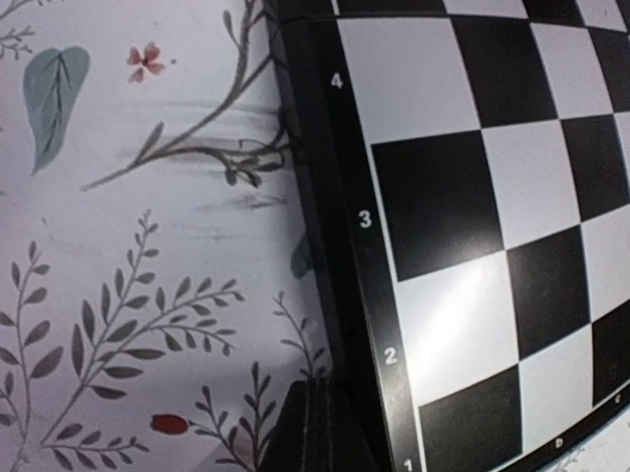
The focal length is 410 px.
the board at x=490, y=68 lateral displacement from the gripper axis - 0.049 m right
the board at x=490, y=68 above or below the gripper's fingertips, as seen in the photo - above
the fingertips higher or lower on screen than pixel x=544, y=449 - higher
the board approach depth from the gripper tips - 0.048 m
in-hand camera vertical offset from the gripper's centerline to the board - 0.073 m up
